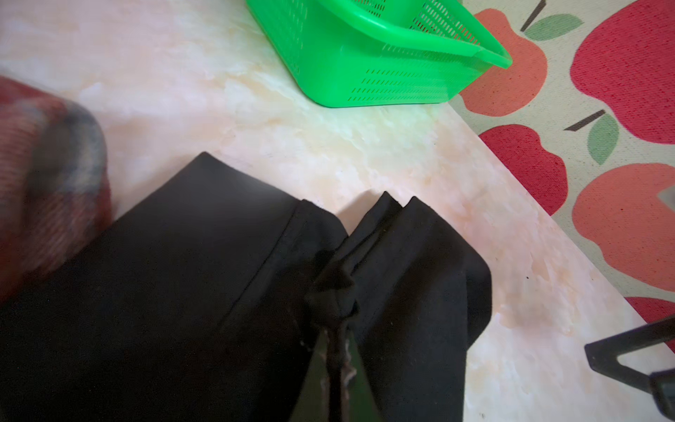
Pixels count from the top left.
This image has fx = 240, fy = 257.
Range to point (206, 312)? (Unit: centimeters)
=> 11.5 cm
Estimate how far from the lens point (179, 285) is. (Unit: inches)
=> 4.5 in
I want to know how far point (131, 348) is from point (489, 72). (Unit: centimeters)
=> 59.1 cm
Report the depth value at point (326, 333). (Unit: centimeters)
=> 9.0 cm
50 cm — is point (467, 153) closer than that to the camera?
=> Yes
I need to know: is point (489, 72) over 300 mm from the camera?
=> Yes
